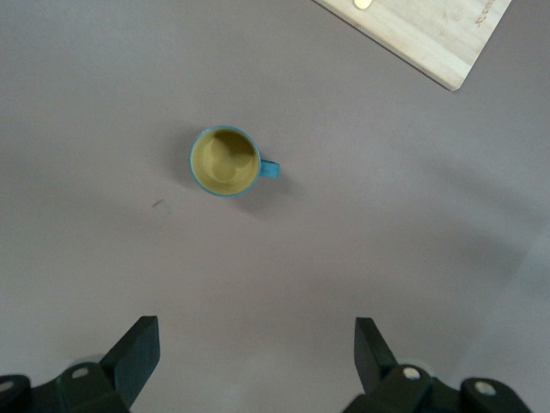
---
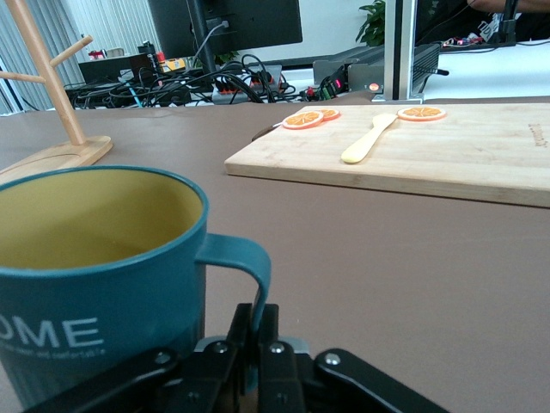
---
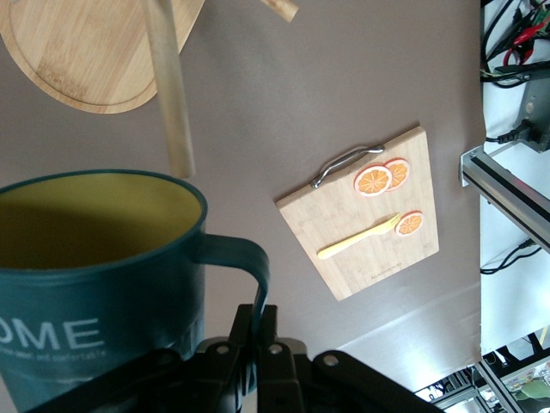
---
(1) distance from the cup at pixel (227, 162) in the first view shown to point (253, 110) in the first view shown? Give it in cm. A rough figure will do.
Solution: Close to 8 cm.
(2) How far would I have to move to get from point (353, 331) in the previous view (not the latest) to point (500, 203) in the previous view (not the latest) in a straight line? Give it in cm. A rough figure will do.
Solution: approx 17 cm
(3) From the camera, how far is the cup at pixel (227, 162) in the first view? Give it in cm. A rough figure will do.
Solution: Close to 45 cm.
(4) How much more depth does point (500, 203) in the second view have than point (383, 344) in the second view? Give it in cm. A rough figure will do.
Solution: 9 cm.
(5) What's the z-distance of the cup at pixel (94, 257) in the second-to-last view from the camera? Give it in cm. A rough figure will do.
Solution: Looks like 15 cm.
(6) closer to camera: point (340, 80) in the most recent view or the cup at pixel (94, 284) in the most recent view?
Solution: The cup at pixel (94, 284) in the most recent view is closer to the camera.
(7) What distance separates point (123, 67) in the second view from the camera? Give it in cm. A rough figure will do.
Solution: 100 cm or so.
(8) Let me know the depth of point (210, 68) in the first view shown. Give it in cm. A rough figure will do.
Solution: Maybe 46 cm.
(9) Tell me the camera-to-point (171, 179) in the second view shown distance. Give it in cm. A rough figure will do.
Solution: Approximately 14 cm.
